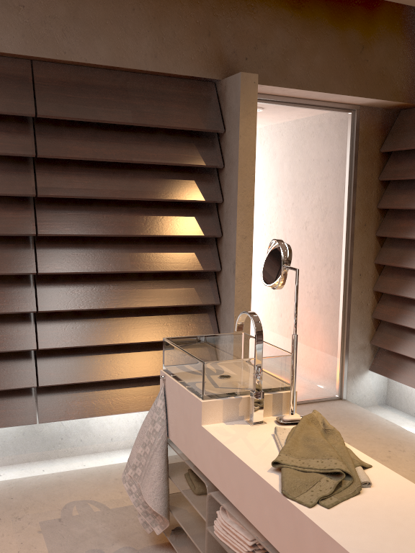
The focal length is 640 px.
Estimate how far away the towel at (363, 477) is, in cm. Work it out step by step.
Edge pixels: (273, 436), (369, 477)
Physical size: about 29.6 cm
Size in pixels = sqrt((369 - 273)^2 + (477 - 436)^2) = 104 px
Distance = focal length * physical size / size in pixels = 640 * 29.6 / 104 = 182.2 cm
